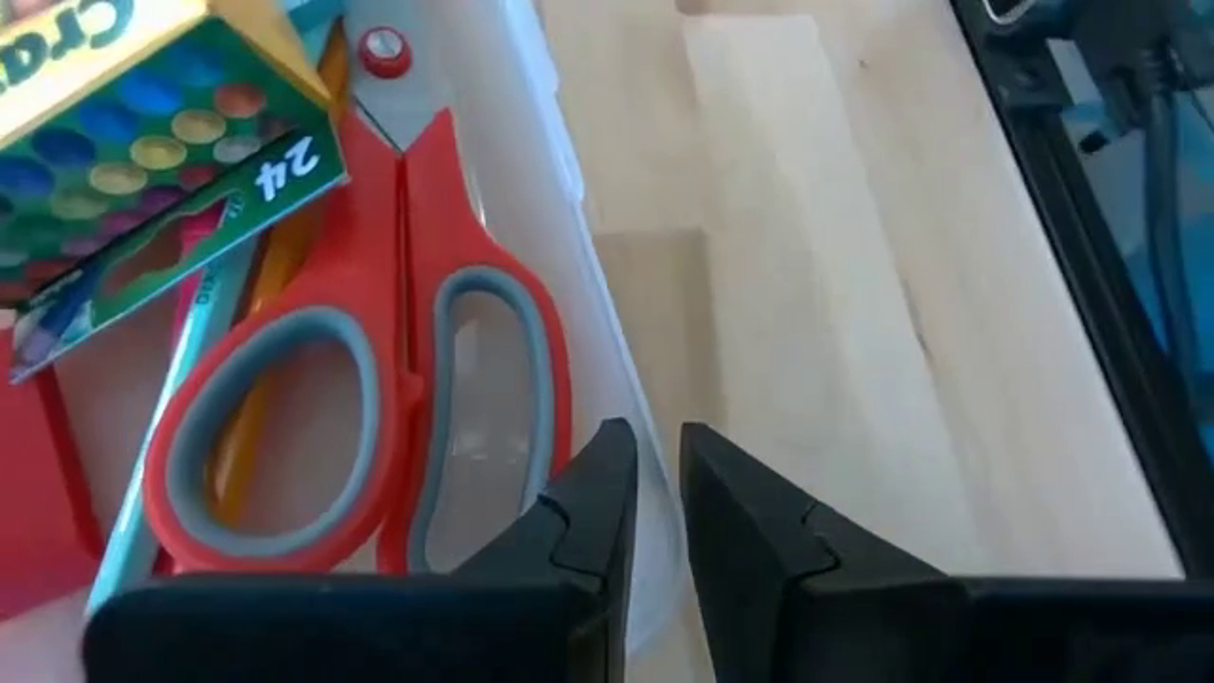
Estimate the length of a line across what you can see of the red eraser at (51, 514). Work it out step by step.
Physical size ≈ 4.1 cm
Edge pixels: (51, 370), (51, 598)
Size in the image = 598 − 370 = 228 px
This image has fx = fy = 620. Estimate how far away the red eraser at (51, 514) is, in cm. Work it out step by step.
Depth = focal length × physical size / size in the image = 620 × 4.1 / 228 = 11.1 cm
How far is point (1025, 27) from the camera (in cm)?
18.0
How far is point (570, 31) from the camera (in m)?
0.158
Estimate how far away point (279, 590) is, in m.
0.034
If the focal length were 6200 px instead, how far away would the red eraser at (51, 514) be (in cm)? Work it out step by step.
Depth = focal length × physical size / size in the image = 6200 × 4.1 / 228 = 111.5 cm
